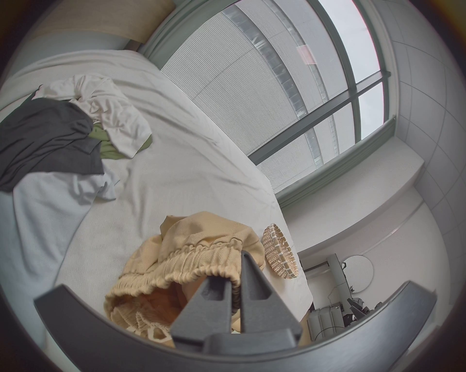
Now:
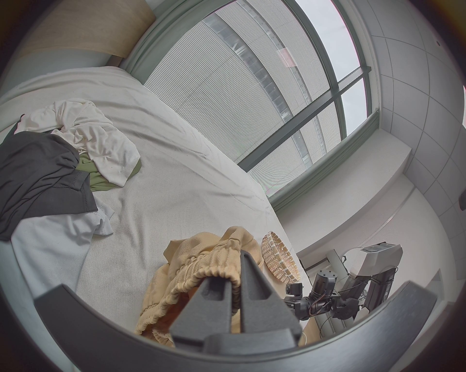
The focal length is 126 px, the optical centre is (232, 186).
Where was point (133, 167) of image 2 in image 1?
[143, 142]
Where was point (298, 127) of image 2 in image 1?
[312, 125]
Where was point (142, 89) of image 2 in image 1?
[158, 73]
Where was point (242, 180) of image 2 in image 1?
[250, 171]
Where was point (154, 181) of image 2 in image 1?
[163, 158]
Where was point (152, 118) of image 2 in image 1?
[167, 101]
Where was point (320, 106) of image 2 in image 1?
[336, 106]
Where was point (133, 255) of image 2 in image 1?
[132, 222]
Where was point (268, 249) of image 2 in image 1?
[269, 240]
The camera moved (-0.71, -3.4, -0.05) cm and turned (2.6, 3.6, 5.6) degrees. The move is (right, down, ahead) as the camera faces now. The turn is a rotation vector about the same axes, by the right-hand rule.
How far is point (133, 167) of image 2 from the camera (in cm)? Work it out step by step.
Match in image 1: (143, 142)
Lens distortion: too large to triangulate
Depth by eye ≈ 27.5 cm
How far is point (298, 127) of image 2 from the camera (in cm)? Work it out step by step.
Match in image 1: (312, 125)
Lens distortion: too large to triangulate
Depth by eye ≈ 126.8 cm
